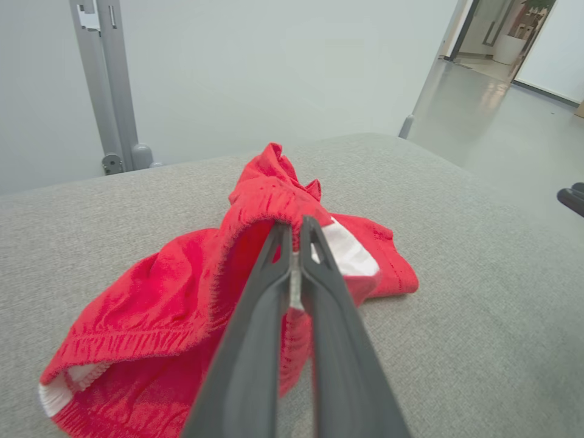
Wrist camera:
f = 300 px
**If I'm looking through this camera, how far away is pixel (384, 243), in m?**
0.286 metres

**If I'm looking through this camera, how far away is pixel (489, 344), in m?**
0.254 metres

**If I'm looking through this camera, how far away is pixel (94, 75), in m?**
0.501 metres

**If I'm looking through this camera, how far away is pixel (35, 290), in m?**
0.212 metres

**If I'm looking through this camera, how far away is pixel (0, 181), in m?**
0.506 metres

